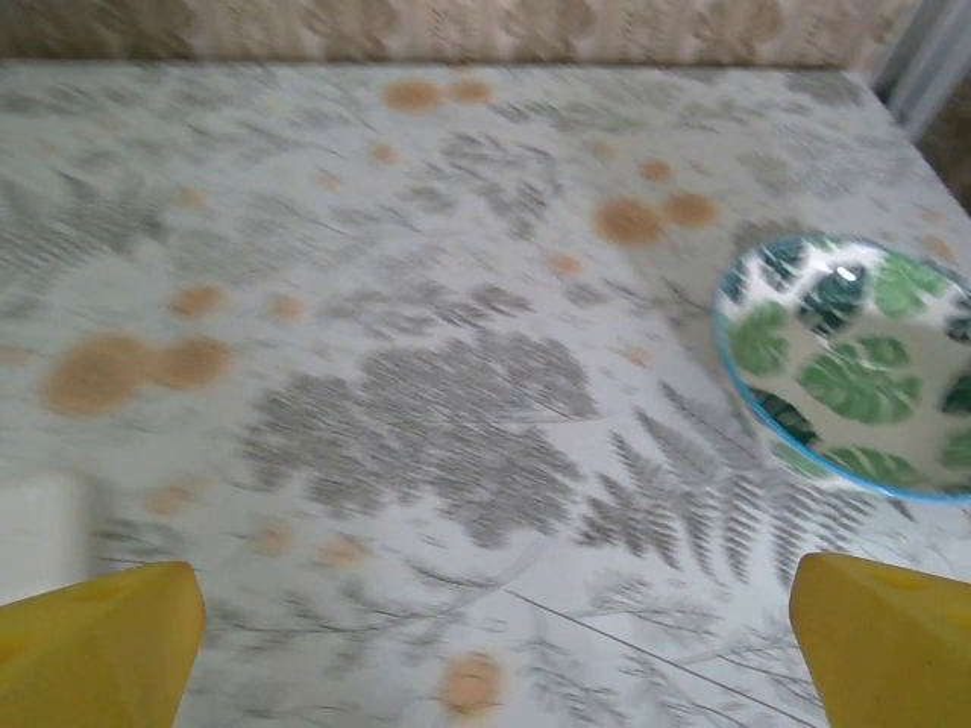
- Which is closest to the gripper fingers — the white case near (38, 531) or the leaf-patterned bowl near (850, 379)?
- The white case.
